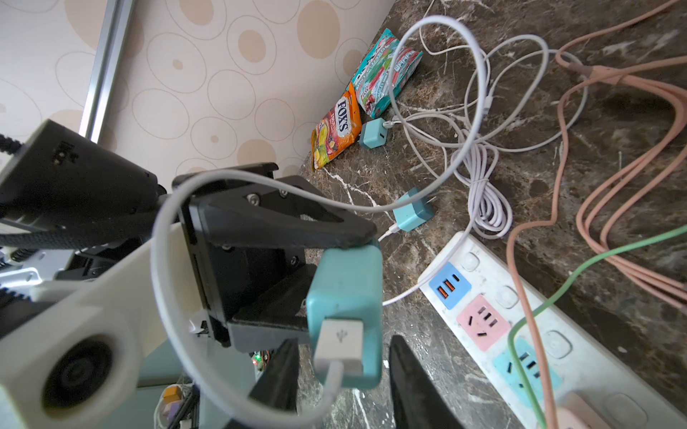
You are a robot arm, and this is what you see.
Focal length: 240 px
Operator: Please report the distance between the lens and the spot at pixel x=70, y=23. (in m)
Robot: 0.422 metres from the camera.
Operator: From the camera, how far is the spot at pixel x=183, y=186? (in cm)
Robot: Roughly 11.0 centimetres from the viewpoint.
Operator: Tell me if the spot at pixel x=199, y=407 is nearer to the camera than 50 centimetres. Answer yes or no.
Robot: No
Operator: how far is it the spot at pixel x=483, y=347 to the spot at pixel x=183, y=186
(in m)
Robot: Roughly 0.256 metres in a straight line.
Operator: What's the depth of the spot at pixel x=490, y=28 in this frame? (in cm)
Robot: Close to 32.9 centimetres.
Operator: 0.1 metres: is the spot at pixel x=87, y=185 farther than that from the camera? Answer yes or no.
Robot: Yes
